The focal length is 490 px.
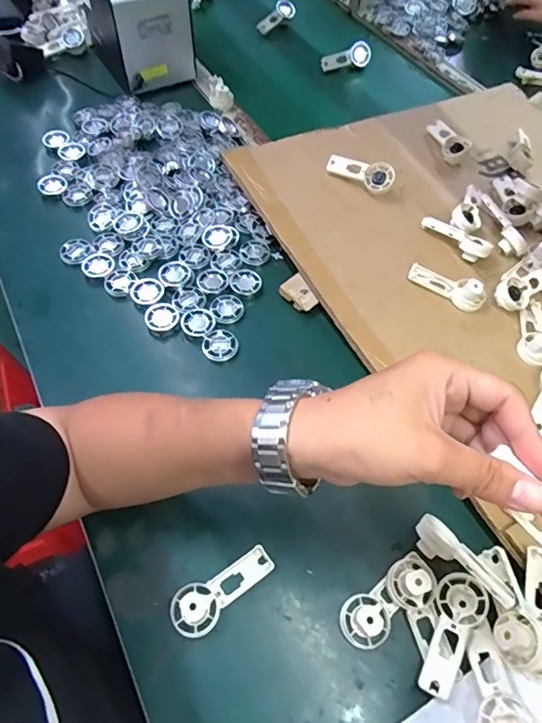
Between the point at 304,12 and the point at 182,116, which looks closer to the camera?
the point at 182,116

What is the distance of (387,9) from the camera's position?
109.5 centimetres

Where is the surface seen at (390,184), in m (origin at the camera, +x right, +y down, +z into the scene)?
(0.163, -0.242, 0.665)

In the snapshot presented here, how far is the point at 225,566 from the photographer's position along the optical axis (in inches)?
17.22

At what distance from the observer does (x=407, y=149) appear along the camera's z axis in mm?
735

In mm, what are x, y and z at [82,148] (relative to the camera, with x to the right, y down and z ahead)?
(-286, -324, 739)

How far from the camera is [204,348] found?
547 millimetres

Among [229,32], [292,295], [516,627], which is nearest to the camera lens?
[516,627]

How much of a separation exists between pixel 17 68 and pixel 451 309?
856 millimetres

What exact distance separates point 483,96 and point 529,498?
0.835 metres

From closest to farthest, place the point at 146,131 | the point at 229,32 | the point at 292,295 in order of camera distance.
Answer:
the point at 292,295, the point at 146,131, the point at 229,32

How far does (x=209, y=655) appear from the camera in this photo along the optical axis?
1.307ft

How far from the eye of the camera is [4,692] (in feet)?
0.839

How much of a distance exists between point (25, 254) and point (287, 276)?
38.2 centimetres

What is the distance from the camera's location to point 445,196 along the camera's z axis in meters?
0.704

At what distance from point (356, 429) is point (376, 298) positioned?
0.353 meters

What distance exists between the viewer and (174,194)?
678 mm

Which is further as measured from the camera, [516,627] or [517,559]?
[517,559]

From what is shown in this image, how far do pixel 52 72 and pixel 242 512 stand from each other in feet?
2.965

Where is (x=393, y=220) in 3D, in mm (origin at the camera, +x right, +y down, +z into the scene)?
(164, -189, 650)

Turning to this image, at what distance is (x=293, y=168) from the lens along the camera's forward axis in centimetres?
68.8

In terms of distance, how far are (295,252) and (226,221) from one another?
0.379ft

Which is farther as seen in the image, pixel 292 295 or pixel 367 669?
pixel 292 295
